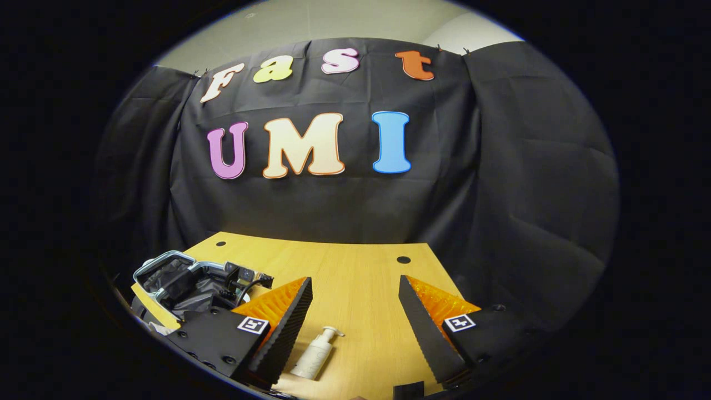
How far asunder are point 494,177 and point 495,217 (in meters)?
0.216

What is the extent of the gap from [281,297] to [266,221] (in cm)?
83.1

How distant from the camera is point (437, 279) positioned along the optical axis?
0.487 meters

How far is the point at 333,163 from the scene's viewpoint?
0.774 metres

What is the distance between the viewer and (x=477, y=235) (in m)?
0.780

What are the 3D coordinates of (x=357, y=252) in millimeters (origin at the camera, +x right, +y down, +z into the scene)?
(10, 220, 706)

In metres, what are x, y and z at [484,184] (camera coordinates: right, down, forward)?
(0.647, -0.118, 0.722)

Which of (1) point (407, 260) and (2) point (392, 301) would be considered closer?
(2) point (392, 301)

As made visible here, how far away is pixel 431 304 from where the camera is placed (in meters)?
0.094

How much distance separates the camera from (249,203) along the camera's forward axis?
31.81 inches

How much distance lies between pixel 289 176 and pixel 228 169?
0.378m

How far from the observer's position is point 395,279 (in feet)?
1.693

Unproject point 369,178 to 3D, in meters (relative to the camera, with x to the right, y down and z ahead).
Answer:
(0.063, -0.134, 0.791)

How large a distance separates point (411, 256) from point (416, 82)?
947 mm

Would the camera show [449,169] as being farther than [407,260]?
Yes

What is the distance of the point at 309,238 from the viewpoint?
863 millimetres

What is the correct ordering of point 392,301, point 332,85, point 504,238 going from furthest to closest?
1. point 332,85
2. point 504,238
3. point 392,301

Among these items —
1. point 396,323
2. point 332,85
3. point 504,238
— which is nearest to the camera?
point 396,323

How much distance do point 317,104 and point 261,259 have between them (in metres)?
0.822

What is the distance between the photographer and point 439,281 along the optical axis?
0.474 meters

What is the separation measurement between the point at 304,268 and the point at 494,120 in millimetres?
1114

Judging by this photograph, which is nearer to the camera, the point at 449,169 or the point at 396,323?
the point at 396,323

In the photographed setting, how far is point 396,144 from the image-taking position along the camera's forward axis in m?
0.750
